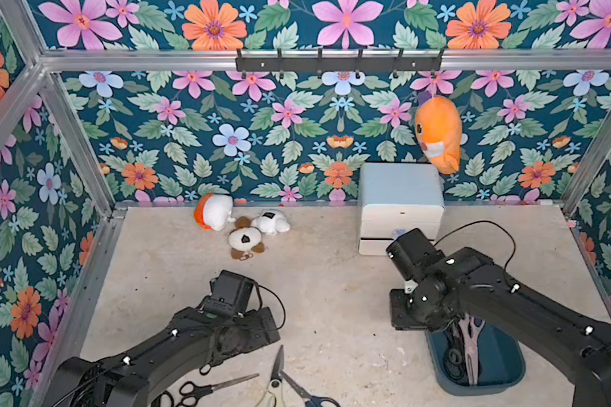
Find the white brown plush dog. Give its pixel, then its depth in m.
(245, 239), 1.113 m
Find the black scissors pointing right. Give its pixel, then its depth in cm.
(189, 392), 91.7 cm
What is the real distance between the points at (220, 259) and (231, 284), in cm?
39.1
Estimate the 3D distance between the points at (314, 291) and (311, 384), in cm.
21.6
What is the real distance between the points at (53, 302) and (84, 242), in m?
0.19
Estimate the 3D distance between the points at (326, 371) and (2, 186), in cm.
69.4
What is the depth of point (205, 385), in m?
0.93
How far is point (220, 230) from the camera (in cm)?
116.5
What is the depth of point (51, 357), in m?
1.02
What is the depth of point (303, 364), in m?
0.96
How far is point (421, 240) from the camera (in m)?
0.73
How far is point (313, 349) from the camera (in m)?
0.97
